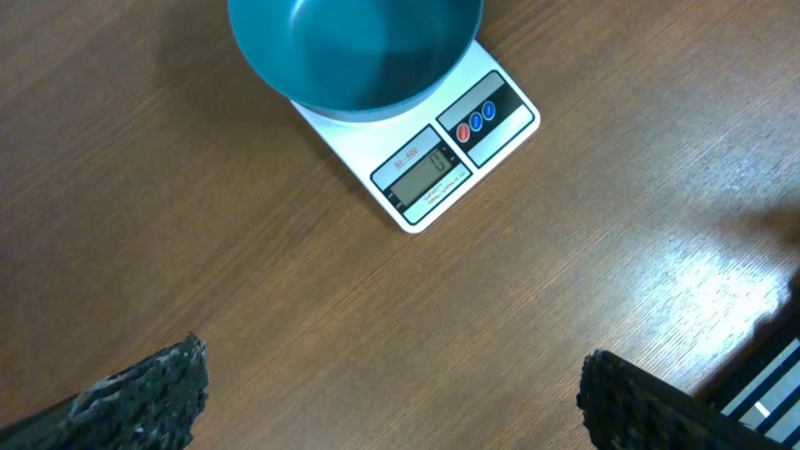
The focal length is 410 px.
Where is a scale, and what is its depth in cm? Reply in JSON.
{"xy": [420, 155], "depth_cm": 33.5}
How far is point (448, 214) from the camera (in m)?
0.349
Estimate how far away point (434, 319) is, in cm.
33.9
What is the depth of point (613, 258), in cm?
34.4
